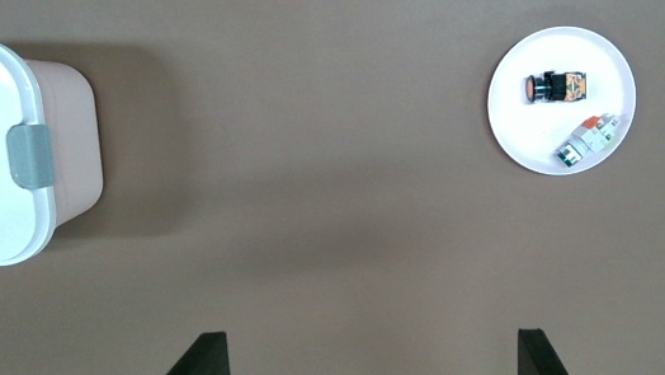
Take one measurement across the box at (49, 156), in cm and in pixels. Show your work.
True span: about 20.7 cm
Opposite edges: (49, 62), (49, 240)
Span in pixels = 240 - 62 = 178 px
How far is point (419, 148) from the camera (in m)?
0.64
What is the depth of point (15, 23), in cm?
62.2
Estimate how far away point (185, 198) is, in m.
0.66
